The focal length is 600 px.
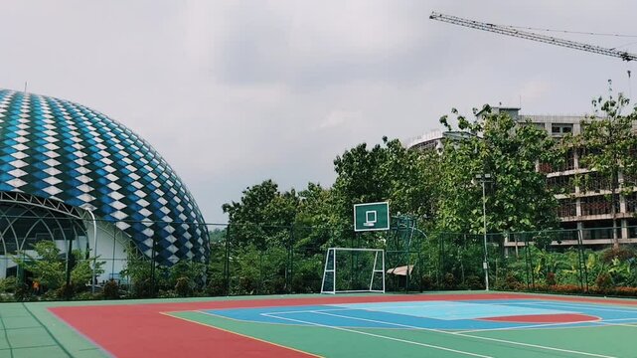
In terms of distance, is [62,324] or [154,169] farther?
[154,169]

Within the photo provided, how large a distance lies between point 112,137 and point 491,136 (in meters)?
27.8

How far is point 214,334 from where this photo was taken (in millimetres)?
12555

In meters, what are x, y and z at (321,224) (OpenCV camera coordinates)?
(0.23, 3.52, 46.41)

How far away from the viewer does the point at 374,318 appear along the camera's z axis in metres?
16.8

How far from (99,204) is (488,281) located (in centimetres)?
2466

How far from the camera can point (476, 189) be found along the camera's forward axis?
39.0 metres

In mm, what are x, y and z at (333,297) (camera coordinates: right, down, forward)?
(687, 5472, 27453)

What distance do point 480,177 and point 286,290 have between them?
1651 centimetres

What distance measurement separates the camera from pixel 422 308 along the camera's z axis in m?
20.7

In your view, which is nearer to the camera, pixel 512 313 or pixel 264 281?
pixel 512 313

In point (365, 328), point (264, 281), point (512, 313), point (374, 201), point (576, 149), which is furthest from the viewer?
point (576, 149)

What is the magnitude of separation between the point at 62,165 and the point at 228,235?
666 inches

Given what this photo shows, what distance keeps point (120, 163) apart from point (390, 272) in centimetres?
2188

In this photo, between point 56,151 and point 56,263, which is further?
point 56,151

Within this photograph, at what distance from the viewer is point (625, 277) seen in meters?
28.9

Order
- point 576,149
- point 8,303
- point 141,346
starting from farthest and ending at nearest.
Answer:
point 576,149 → point 8,303 → point 141,346

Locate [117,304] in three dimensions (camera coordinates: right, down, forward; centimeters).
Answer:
(-748, 469, 2220)

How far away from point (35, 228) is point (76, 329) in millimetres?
24896

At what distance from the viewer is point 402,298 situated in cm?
2667

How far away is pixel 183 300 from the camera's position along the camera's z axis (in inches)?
978

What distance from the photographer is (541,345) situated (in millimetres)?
11109

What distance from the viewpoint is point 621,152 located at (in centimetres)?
3894
